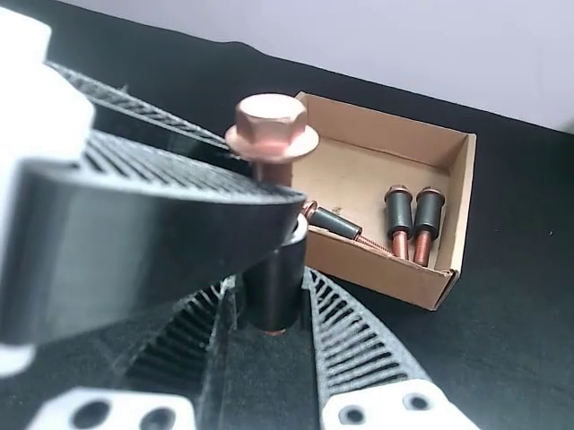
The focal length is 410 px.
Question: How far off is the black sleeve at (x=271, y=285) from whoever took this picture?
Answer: About 12.0cm.

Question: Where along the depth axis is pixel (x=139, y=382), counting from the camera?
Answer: Maybe 8.2cm.

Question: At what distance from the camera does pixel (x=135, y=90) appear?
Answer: Approximately 44.1cm.

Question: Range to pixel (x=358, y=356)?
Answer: It's 9.2cm away.

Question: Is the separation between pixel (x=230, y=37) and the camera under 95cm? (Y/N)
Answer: Y

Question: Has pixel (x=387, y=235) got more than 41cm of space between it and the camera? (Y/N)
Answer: N

